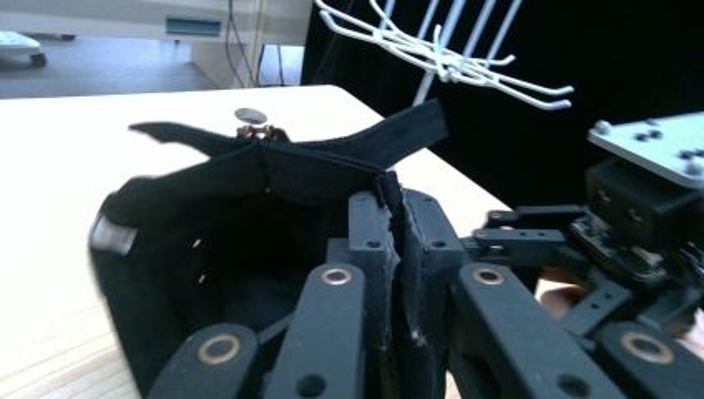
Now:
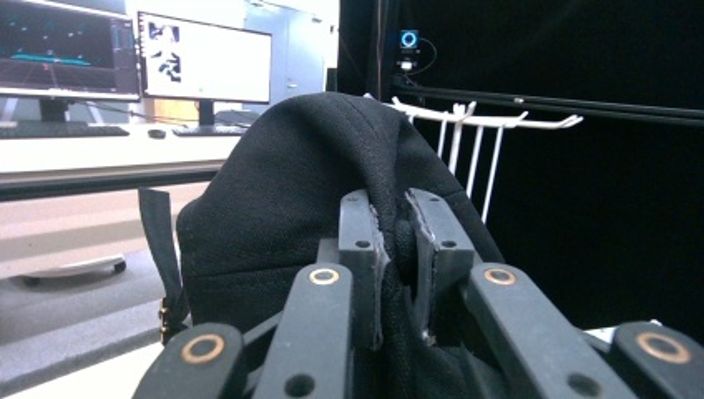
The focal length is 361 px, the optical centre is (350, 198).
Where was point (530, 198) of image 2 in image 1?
[527, 59]
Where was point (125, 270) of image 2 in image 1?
[46, 65]
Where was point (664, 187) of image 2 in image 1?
[677, 64]
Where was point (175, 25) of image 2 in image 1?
out of view
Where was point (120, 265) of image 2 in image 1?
[38, 57]
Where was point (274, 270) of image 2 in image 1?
moved
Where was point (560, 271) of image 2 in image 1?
[530, 144]
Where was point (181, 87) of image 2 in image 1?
out of view
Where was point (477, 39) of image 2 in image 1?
out of view
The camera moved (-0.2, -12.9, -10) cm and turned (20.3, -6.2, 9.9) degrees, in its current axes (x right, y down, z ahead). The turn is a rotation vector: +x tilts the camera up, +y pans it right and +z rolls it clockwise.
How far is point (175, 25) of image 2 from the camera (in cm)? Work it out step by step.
Match in image 1: out of view, so can't triangulate
Estimated depth ≈ 154.3 cm
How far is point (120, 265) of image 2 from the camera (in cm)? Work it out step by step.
Match in image 1: (38, 57)
Lens distortion: small
Without the rotation = (38, 57) rotated by (-20.3, 6.2, -9.9) degrees = (105, 241)
Shift in y = 241 - 265 = -24 px
Pixels from centre = 241 - 198 = 43 px
Depth = (focal length * move down - pixels from centre * move ahead) / shift = (361 * (-12.9) - 43 * (-10)) / (-24) = (-4656.9 - (-430)) / (-24) = -4226.9 / (-24) = 176.1 cm
